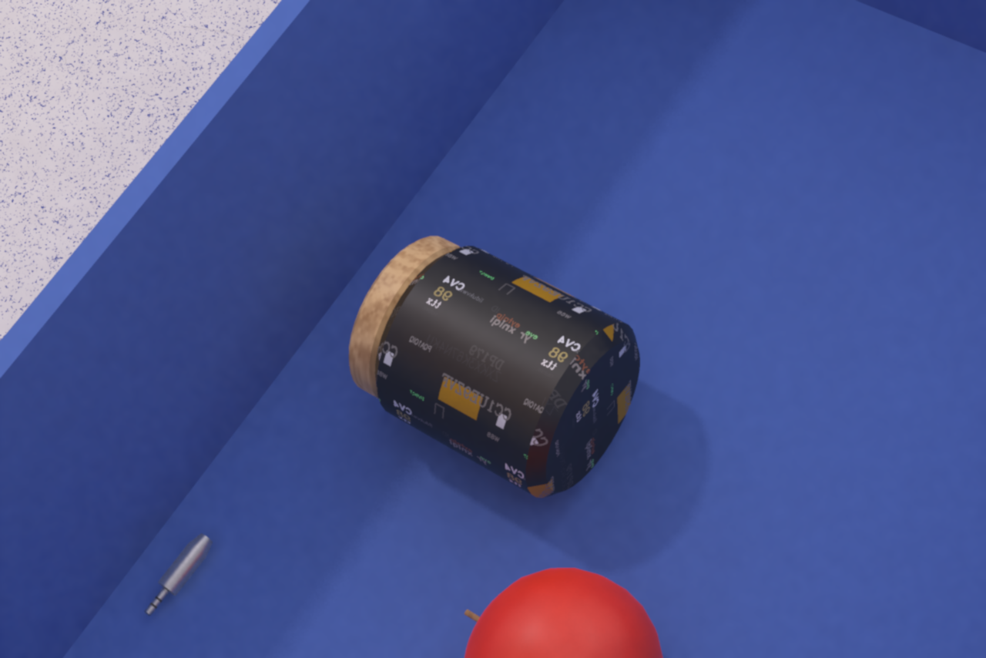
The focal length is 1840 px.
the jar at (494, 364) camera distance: 758 millimeters
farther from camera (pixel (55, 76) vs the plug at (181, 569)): pixel (55, 76)
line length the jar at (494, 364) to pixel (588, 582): 100 millimeters
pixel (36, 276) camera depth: 928 millimeters
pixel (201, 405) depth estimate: 826 millimeters
